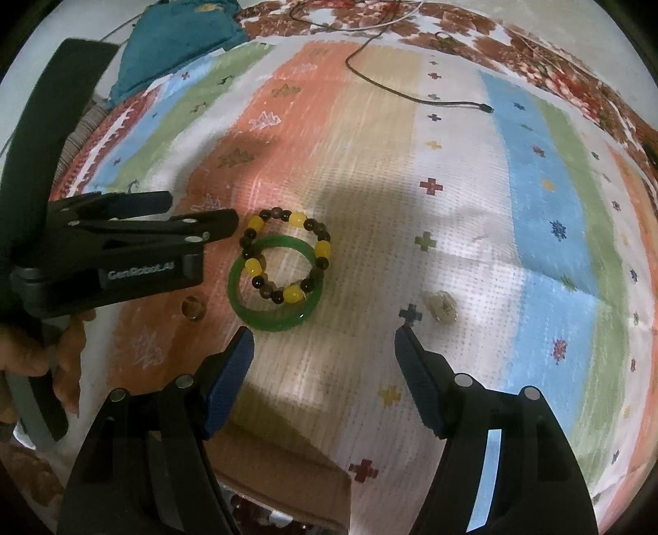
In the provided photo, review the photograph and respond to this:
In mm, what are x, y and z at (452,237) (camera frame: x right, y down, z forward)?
(95, -25, 176)

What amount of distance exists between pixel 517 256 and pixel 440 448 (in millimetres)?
157

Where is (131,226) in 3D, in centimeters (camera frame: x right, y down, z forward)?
(-8.0, -1.8, 7.9)

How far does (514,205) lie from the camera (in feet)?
0.59

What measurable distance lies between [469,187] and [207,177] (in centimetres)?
25.0

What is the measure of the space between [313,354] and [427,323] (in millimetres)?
78

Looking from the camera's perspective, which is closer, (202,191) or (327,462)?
(327,462)

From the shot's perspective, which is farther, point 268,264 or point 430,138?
point 430,138

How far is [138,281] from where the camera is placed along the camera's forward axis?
0.239 feet

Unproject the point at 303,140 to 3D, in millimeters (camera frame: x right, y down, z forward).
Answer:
(-25, -130, 230)

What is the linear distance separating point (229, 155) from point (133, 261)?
0.20 m

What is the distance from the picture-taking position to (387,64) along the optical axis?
0.28 metres

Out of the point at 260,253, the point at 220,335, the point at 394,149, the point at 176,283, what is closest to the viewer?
the point at 176,283

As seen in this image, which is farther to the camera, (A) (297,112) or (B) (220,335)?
(A) (297,112)

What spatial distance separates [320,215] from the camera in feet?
0.64

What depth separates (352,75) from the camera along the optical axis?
10.62 inches

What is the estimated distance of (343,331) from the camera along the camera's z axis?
0.540 feet

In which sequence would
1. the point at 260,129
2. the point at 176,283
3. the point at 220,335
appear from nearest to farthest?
the point at 176,283, the point at 220,335, the point at 260,129

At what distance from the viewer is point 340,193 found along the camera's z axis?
0.20 meters

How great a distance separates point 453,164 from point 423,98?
0.390 ft

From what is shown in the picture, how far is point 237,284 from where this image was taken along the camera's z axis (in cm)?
18.3

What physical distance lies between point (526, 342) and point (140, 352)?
0.31 metres

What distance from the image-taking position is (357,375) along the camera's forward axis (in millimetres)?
153
